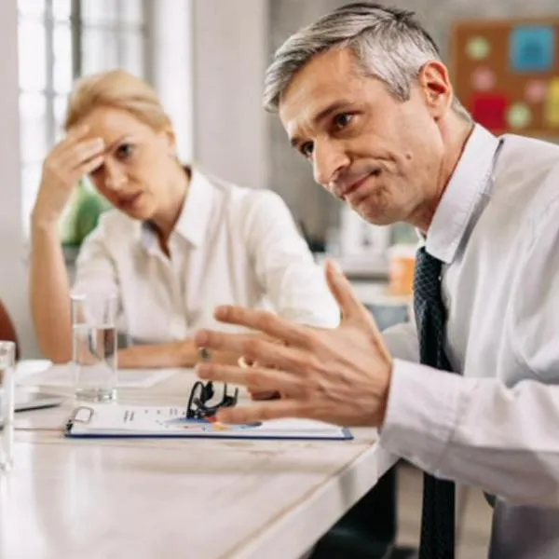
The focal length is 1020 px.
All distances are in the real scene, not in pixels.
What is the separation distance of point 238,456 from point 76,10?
2.89m

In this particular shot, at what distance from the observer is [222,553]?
87 cm

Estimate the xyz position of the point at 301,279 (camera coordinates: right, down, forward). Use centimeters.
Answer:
(5, 0, 217)

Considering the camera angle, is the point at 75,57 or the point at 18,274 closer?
the point at 18,274

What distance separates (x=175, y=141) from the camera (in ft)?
8.13

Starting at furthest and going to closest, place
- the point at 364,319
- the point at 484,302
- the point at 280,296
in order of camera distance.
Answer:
the point at 280,296
the point at 484,302
the point at 364,319

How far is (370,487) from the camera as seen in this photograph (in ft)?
3.98

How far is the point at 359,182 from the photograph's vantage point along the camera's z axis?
132cm

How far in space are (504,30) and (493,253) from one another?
12.8 feet

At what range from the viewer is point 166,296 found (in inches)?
94.0

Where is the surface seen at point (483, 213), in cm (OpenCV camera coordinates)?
(26, -8, 129)

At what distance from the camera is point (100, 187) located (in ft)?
7.73

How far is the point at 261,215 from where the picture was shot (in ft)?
7.75

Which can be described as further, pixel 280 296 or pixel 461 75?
pixel 461 75

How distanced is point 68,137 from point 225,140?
1.70m

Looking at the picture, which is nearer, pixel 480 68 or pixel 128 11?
pixel 128 11

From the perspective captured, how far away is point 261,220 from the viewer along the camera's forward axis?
2.36m

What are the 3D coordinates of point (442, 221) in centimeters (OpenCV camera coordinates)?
(21, -8, 132)

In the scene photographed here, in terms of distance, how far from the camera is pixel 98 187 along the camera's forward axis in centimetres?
236

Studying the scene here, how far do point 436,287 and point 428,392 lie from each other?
37 centimetres

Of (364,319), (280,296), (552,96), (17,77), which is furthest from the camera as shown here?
(552,96)

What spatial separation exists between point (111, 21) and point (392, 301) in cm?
156

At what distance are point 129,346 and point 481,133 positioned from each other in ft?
3.99
